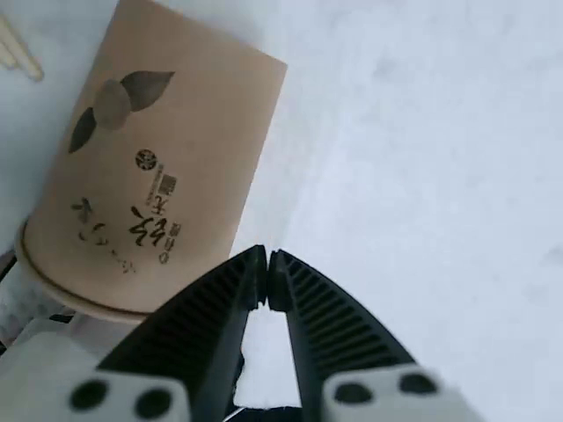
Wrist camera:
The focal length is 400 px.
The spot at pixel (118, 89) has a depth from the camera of 4.0 in.
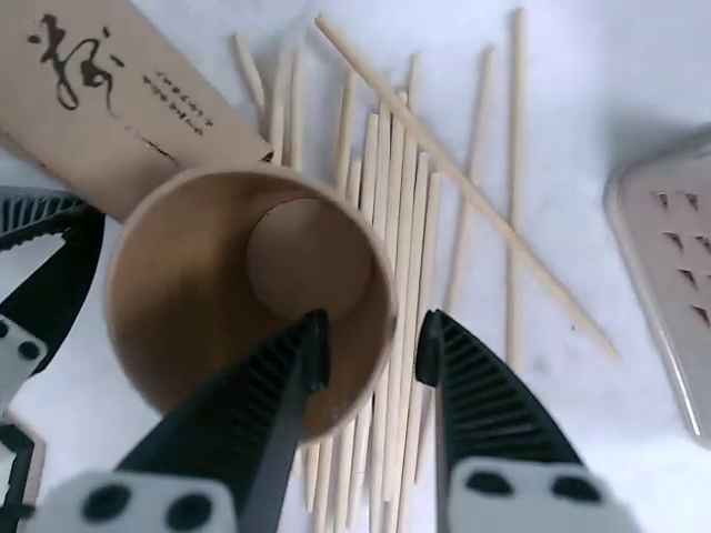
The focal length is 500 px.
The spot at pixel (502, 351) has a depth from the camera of 8.9 in.
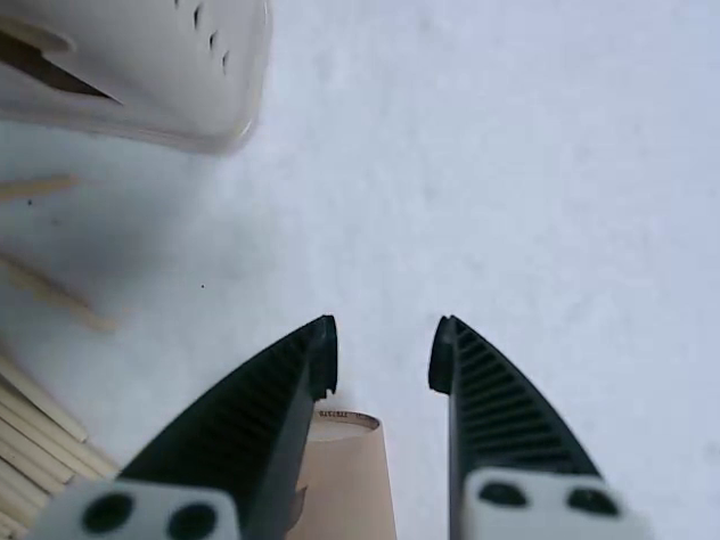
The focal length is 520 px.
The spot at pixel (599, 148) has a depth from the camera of 8.4 in.
